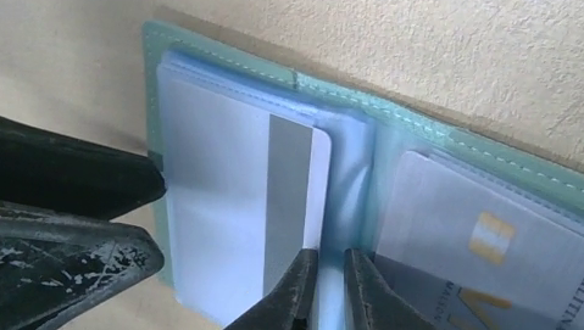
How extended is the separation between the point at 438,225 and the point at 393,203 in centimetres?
1.3

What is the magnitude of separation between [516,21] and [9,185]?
145 mm

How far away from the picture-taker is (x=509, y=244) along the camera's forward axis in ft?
0.379

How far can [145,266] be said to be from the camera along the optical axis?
0.458 ft

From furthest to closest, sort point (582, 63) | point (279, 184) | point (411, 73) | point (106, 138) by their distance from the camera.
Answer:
point (106, 138) > point (279, 184) > point (411, 73) > point (582, 63)

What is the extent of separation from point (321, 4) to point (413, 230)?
0.060 m

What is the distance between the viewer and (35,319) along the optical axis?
5.44 inches

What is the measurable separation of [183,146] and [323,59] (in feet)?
0.186

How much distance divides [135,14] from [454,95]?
110mm

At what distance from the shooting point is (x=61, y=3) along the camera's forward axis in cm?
20.3

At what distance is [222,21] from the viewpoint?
0.509ft

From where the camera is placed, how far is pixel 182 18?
165 millimetres

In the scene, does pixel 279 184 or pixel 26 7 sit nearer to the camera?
pixel 279 184

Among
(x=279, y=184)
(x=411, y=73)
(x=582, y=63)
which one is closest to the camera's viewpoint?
(x=582, y=63)

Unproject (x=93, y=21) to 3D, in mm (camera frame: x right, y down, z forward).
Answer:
(-68, -50, 194)

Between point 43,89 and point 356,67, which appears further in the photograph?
point 43,89

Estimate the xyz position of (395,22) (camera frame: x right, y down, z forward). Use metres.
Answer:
(0.024, -0.032, 0.121)

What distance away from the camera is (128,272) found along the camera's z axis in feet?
0.455

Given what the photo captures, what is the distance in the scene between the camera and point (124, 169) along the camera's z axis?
16.8cm

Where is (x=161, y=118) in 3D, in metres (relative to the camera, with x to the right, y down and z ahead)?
(-0.041, -0.014, 0.173)

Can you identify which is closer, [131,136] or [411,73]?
[411,73]

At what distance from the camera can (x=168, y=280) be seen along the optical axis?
221 mm

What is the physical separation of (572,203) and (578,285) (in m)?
0.018
